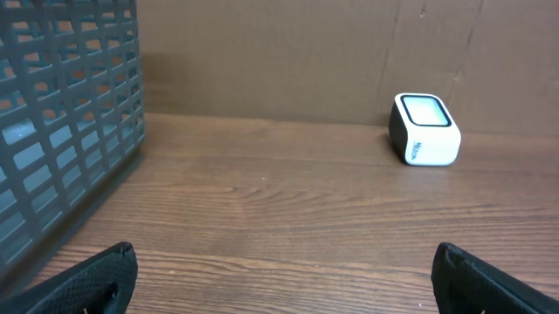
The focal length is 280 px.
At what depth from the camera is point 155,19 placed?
0.543m

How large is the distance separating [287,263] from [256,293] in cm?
4.5

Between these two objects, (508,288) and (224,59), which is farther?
(224,59)

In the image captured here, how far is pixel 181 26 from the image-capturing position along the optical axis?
546mm

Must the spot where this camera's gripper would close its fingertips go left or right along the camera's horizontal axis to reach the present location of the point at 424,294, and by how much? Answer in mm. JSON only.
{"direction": "right", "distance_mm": 139}

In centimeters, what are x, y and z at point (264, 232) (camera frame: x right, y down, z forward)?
(-1.9, 8.7, 33.2)

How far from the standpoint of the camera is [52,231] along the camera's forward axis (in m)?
0.283

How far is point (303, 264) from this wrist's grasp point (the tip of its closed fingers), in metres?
0.214

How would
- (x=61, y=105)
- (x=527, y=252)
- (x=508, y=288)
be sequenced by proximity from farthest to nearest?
(x=527, y=252)
(x=61, y=105)
(x=508, y=288)

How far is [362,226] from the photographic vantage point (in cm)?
34.4

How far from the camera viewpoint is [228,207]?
0.368m

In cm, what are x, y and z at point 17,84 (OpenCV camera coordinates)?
(-19.8, -5.5, 21.2)

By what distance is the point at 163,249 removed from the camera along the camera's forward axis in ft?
0.996

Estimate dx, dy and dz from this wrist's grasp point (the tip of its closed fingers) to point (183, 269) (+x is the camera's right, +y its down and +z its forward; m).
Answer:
(-0.096, 0.078, 0.189)

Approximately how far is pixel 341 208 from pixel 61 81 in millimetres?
332

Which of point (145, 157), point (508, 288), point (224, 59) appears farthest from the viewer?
point (224, 59)

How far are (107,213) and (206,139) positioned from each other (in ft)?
0.732

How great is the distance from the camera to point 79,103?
0.973 ft

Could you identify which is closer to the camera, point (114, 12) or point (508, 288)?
point (508, 288)

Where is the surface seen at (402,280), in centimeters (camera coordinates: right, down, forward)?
(12.2, 12.3, 28.1)

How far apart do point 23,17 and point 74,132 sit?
0.107m

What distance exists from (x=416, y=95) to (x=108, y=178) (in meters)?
0.508

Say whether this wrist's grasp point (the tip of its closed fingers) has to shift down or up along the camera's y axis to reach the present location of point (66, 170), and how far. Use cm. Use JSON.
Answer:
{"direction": "up", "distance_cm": 2.1}

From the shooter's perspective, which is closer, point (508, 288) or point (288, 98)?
point (508, 288)

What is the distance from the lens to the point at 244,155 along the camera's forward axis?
0.481 metres

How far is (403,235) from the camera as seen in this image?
333 millimetres

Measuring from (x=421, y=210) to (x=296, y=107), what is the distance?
1.093 ft
